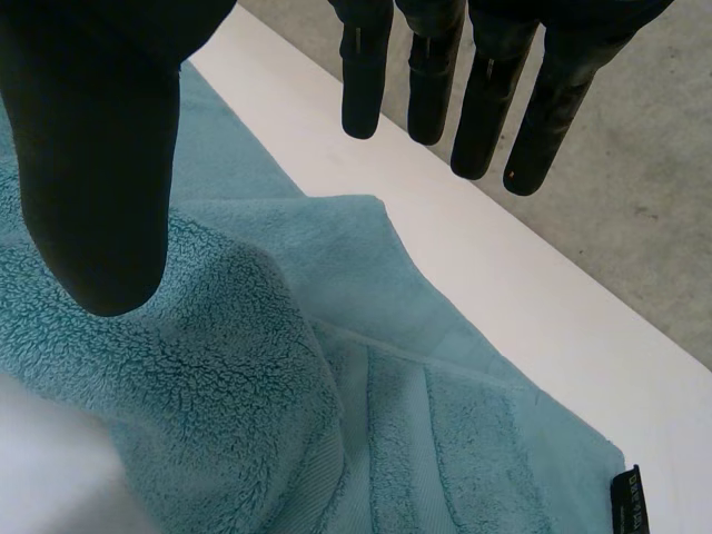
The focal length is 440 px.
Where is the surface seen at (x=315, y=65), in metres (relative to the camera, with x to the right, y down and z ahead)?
(-0.059, -0.322, 0.709)

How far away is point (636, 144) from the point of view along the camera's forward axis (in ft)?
1.776

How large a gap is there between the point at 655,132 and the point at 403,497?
54.2 cm

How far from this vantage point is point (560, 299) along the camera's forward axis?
492 millimetres

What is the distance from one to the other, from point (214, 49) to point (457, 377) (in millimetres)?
496

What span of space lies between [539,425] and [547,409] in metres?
0.022

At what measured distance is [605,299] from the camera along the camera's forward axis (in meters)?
0.573

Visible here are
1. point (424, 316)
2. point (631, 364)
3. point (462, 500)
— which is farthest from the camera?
point (631, 364)

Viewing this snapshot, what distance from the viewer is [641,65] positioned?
0.515 meters

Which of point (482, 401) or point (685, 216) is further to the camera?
point (685, 216)

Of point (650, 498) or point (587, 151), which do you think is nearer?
point (650, 498)

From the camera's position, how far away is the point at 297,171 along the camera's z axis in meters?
0.432

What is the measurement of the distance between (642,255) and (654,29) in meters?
0.272

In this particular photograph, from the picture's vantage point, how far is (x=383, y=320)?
0.301 metres

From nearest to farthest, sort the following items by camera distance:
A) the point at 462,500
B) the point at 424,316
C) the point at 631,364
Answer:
the point at 462,500, the point at 424,316, the point at 631,364

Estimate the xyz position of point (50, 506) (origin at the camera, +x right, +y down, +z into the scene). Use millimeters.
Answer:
(-102, 83, 148)

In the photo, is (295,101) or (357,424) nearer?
(357,424)

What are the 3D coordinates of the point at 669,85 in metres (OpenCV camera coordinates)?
(0.371, -0.209, 0.507)

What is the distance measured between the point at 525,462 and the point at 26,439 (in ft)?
0.843

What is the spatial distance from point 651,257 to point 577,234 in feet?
0.305

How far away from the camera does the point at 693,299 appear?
56.2 cm

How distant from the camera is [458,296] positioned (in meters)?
0.392

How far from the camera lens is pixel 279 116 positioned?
19.48 inches
